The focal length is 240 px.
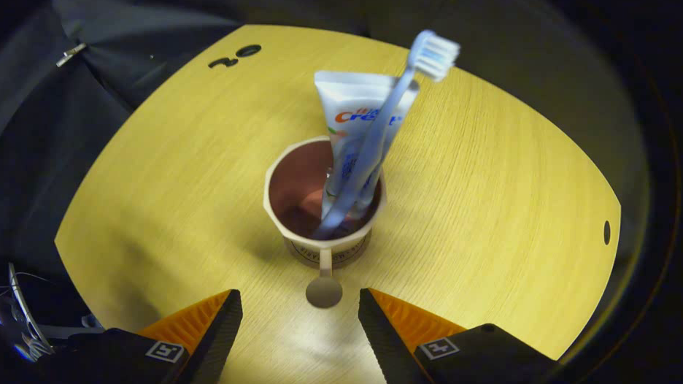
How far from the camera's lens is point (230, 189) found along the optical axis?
267mm

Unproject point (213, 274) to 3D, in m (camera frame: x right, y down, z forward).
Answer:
(-0.146, 0.111, 0.230)

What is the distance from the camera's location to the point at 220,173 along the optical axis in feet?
0.90

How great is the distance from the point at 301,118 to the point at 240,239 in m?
0.19

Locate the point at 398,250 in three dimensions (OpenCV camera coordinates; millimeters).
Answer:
(63, 69, 241)

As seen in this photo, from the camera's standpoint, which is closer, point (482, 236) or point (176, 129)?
point (482, 236)

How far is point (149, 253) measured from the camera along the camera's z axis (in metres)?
0.24

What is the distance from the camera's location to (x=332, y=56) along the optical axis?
0.35 meters

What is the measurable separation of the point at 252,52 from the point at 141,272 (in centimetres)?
48.6

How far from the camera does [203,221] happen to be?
253mm

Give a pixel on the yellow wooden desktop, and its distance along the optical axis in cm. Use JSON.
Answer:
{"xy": [485, 217], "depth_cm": 25.2}

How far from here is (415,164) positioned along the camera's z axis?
10.82 inches

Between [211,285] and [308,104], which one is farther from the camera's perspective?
[308,104]

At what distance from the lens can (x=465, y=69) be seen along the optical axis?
329 millimetres

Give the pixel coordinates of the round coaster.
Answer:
(324, 292)

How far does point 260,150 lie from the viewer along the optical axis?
0.28 metres

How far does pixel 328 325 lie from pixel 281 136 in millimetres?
264

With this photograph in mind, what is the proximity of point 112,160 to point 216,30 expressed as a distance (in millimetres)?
439
